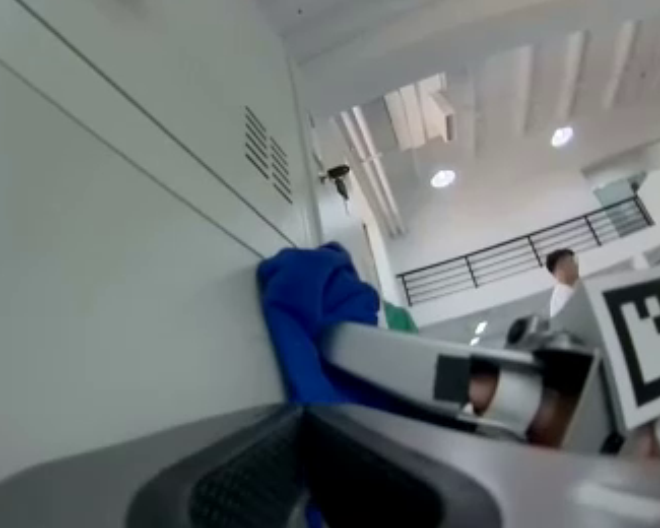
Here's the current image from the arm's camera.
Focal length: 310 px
Can you tell how far point column 474, row 74 is from the camera?
3.78 m.
Which would the camera see as farther away: point column 388, row 29 or point column 342, row 208?
Point column 388, row 29.
Does point column 267, row 114 fall at a range of less than 0.2 m from the camera?
No.
Is the gap between the camera and point column 423, row 66 smaller than 2 m?
Yes.
How far does point column 516, row 57 lie from the point of view of this shot?
3.50 m.
Depth reading at point column 413, row 157?
5.25 m.
